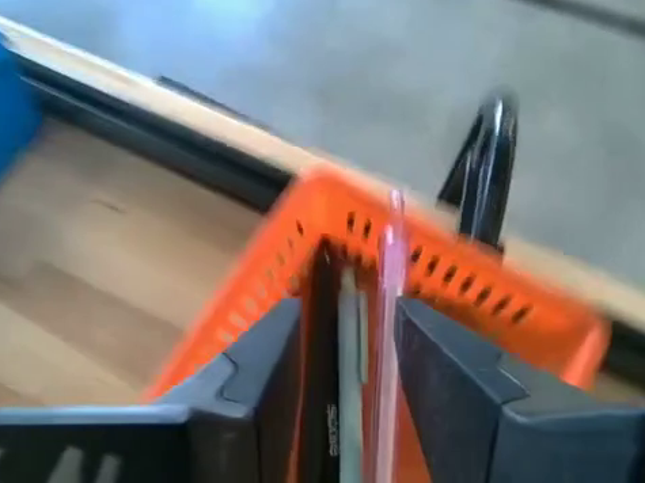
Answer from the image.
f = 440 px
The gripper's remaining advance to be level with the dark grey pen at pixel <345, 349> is 2.2 in.
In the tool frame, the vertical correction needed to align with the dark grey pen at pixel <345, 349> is 1.9 in down.
